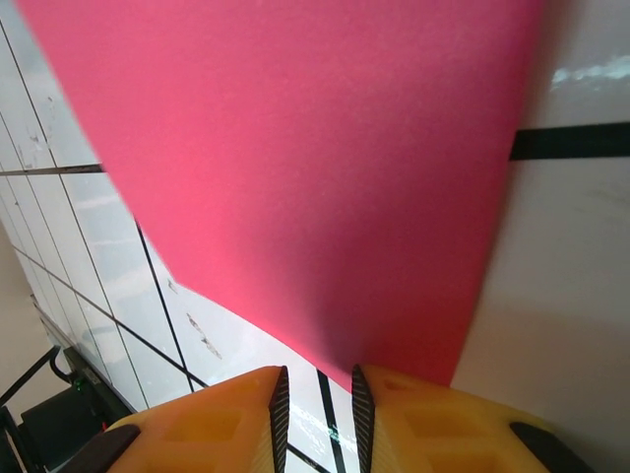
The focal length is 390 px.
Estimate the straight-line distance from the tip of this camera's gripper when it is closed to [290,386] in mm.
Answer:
31

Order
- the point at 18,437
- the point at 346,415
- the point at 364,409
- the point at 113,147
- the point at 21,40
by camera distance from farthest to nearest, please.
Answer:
1. the point at 18,437
2. the point at 21,40
3. the point at 113,147
4. the point at 346,415
5. the point at 364,409

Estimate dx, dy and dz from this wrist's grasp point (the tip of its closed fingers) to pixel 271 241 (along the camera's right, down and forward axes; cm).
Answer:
(-1.3, -3.4, 0.2)

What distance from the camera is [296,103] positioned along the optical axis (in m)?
0.07

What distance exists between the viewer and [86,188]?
19.8 cm

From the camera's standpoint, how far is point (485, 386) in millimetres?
70

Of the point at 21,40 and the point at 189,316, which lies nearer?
the point at 189,316

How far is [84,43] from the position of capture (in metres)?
0.13

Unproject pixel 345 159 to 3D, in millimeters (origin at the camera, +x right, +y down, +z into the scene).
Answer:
(5, -15, 69)

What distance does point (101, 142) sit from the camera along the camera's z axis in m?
0.15

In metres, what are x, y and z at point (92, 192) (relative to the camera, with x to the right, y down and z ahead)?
(-0.112, -0.024, 0.194)

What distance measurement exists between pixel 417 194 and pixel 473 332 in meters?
0.03

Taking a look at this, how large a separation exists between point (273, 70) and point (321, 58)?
1.2cm

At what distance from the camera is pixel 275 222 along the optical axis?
0.297ft

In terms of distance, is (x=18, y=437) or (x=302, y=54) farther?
(x=18, y=437)

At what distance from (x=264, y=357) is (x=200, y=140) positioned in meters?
0.07

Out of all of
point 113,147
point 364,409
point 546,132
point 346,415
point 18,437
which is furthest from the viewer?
point 18,437

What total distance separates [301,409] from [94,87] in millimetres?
132

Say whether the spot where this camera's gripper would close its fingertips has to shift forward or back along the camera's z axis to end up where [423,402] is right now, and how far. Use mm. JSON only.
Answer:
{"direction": "back", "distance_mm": 22}

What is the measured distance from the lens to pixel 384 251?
0.234 ft

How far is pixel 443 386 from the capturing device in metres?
0.08

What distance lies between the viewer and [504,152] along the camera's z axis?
0.05m

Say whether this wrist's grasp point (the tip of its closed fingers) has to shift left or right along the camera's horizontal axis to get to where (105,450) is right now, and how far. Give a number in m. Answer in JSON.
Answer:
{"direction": "left", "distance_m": 0.034}

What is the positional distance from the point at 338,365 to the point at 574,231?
0.06 metres

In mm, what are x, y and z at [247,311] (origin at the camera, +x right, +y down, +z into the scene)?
(-21, 22, 120)

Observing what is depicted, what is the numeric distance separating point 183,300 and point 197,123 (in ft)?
0.28
